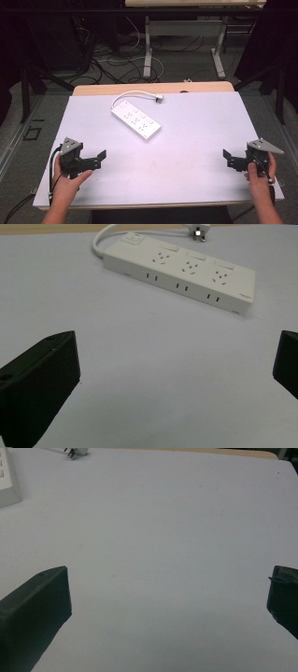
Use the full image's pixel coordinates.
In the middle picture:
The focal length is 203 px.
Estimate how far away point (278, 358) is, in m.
0.091
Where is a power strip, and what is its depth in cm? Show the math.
Position in the image: (180, 271)
Opposite edges: (107, 247), (253, 294)
Size in the image = sqrt((253 - 107)^2 + (294 - 247)^2) = 153 px
Physical size ≈ 21.2 cm
Depth = focal length * physical size / size in the image = 203 * 21.2 / 153 = 28.1 cm
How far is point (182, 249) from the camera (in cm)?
31.6
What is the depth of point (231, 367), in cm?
21.2
